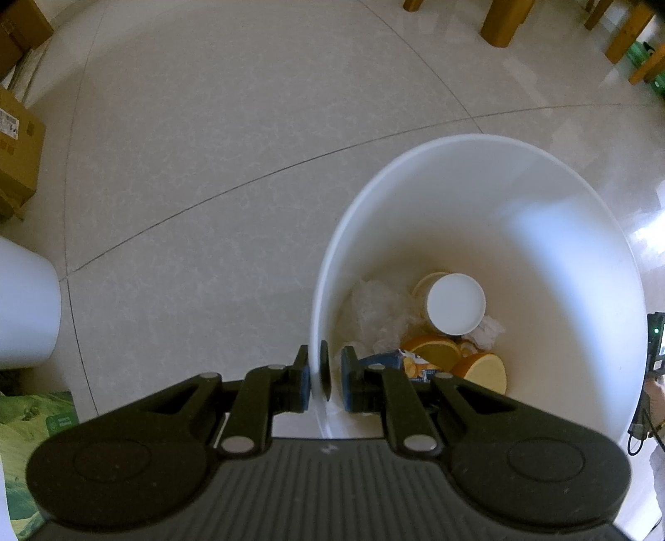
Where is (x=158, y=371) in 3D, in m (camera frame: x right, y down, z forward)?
(-0.246, 0.127, 0.378)

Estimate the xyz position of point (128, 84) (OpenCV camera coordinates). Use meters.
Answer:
(-0.473, -0.452, 0.492)

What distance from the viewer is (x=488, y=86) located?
0.522 meters

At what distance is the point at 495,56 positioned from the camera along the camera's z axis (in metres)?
0.556

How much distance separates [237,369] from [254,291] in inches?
4.12

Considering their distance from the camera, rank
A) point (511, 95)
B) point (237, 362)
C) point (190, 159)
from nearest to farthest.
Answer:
point (237, 362) → point (190, 159) → point (511, 95)

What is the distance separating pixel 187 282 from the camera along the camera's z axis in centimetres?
40.7

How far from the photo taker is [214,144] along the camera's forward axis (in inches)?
17.97

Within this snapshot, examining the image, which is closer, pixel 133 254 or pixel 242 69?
pixel 133 254

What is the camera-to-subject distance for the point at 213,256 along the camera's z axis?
417 mm

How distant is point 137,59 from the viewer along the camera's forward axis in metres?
0.514

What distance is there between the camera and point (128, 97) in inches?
19.01

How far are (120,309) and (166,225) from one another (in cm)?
14.7

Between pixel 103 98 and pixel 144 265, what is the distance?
1.611 feet

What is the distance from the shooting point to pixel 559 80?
56.6 cm

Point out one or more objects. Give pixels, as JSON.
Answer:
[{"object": "white bin", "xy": [477, 217]}]

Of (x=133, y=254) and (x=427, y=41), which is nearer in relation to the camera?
(x=133, y=254)

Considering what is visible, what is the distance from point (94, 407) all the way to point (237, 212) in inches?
15.41
